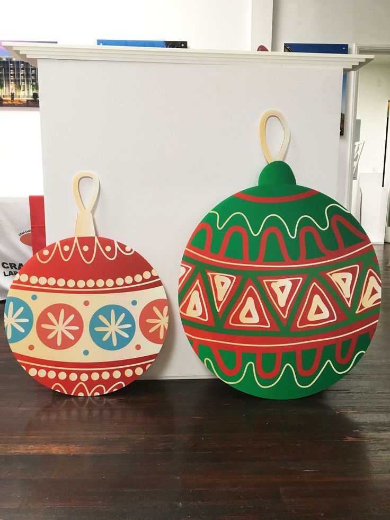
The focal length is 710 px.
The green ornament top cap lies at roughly two hundred ninety-three centimetres from the camera.
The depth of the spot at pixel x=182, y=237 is three hundred four centimetres.
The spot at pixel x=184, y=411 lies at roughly two hundred eighty-one centimetres from the camera.
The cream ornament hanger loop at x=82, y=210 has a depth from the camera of two hundred ninety-six centimetres.
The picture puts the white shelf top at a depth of two hundred eighty-seven centimetres.
